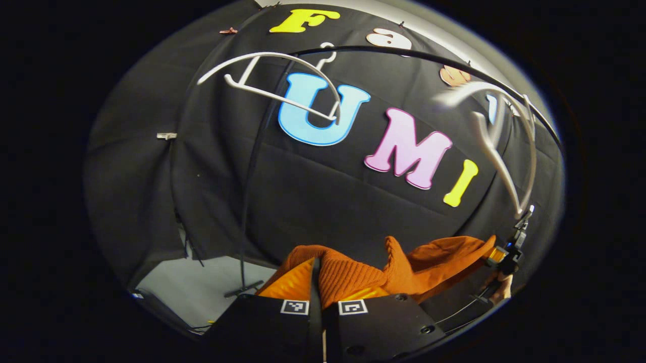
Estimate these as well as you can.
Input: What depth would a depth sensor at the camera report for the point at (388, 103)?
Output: 20.8 inches
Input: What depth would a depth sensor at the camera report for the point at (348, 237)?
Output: 31.1 inches
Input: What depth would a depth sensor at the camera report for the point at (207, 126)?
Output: 22.4 inches
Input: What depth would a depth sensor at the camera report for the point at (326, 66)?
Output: 18.9 inches
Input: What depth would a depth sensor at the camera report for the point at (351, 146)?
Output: 23.8 inches
